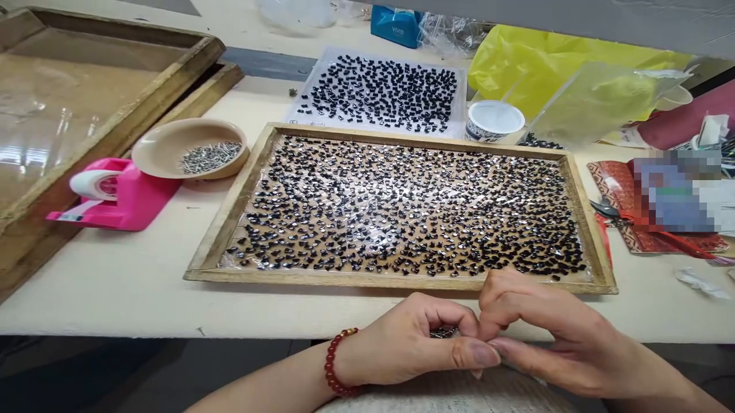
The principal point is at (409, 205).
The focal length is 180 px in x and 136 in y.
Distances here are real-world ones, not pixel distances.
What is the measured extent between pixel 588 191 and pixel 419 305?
36.2 centimetres

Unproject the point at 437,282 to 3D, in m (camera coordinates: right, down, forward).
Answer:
(0.031, 0.113, 0.201)

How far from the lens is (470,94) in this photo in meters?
0.36

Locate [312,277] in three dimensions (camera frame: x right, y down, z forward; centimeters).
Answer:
(-10.2, 10.2, 19.2)

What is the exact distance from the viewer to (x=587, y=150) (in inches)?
13.58

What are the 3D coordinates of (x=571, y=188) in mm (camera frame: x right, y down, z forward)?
(255, -35, 285)

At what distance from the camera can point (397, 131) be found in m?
0.30

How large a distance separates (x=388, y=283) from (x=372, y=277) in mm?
19

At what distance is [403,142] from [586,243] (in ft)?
1.07

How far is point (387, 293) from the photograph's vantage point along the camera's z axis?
198 mm

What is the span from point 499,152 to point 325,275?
335 mm

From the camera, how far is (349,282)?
0.19m

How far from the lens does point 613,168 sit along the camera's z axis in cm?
30.7

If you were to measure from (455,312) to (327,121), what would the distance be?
14.77 inches

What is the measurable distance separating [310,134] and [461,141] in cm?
23.0

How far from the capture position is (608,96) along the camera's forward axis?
240mm

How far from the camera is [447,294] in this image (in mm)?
201

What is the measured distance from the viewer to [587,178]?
31.5 centimetres
